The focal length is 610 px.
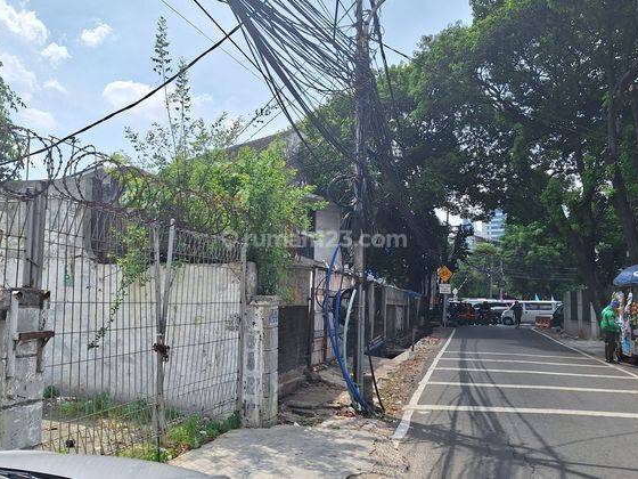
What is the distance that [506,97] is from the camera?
2203 cm

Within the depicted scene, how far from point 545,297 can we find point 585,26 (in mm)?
45048

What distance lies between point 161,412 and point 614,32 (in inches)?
668

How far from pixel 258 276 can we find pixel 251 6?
327 centimetres

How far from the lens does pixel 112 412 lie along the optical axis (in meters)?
5.30

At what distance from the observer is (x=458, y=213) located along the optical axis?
30.0m

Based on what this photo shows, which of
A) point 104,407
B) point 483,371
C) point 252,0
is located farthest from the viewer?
point 483,371

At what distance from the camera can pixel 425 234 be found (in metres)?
29.9

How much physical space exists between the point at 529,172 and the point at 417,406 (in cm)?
1734

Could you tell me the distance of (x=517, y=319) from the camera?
40.8 m

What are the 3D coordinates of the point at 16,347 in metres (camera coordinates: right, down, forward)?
(-1.94, 0.69, 3.86)

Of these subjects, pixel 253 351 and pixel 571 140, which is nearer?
pixel 253 351

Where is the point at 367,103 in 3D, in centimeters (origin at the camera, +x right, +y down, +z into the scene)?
(73, -206, 919)

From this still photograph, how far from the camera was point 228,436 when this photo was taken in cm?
646

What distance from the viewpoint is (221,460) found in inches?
219

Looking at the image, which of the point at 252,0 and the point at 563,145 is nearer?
the point at 252,0

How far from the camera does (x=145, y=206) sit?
5.63 meters

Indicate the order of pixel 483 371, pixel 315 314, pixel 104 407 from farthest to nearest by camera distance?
pixel 483 371, pixel 315 314, pixel 104 407

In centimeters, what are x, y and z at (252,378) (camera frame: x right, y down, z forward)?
(-77, 159, 697)

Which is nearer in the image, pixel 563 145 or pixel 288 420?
pixel 288 420

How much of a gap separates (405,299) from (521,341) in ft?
18.3

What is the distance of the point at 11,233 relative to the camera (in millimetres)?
4090

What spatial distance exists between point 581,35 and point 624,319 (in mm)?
8679
